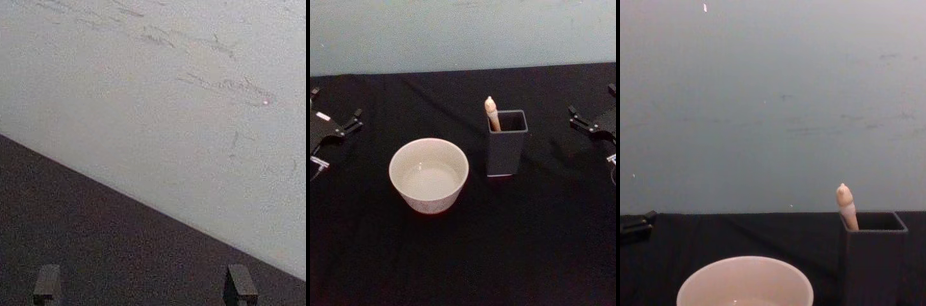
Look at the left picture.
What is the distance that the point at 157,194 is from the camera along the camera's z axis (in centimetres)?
45.0

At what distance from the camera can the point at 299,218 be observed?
1.395 ft

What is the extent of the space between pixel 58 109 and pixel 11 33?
93 millimetres

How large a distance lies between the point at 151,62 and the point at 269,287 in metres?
0.248

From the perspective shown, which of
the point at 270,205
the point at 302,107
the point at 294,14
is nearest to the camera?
the point at 294,14

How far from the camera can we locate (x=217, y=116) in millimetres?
405

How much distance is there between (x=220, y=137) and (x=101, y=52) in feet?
0.477

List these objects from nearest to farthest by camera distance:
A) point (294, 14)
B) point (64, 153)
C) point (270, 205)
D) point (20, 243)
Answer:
point (20, 243), point (294, 14), point (270, 205), point (64, 153)

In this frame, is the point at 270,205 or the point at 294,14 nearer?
the point at 294,14

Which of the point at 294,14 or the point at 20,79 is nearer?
the point at 294,14

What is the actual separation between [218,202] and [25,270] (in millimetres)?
213

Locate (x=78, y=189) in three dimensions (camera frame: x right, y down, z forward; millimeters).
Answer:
(-77, 38, 418)

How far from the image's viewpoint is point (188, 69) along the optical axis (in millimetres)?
394

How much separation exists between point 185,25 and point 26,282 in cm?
26.0

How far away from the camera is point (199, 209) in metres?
0.446

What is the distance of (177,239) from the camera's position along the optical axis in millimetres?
414

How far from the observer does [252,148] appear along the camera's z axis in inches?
16.10

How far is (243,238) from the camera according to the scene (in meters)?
0.447

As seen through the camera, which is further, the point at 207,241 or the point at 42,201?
the point at 207,241

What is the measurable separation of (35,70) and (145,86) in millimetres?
120

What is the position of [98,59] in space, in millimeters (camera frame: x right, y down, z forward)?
(-55, -94, 409)

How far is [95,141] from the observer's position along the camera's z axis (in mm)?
442

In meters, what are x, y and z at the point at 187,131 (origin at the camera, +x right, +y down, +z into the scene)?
(0.035, -0.022, 0.417)
